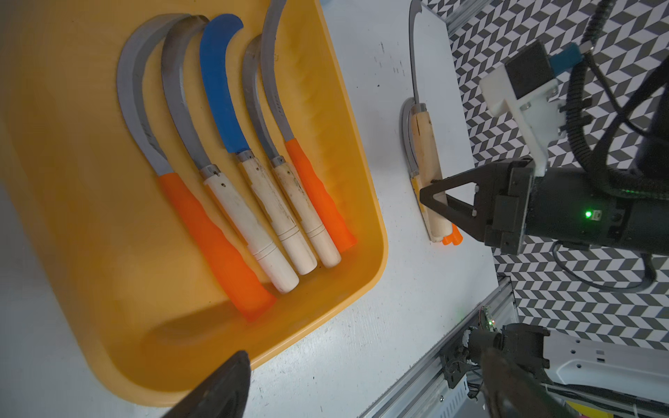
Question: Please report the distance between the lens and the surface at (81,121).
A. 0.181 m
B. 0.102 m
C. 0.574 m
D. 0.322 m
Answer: A.

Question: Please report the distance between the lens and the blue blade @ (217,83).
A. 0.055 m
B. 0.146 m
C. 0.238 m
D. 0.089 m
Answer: C.

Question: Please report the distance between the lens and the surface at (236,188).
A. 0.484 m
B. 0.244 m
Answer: B.

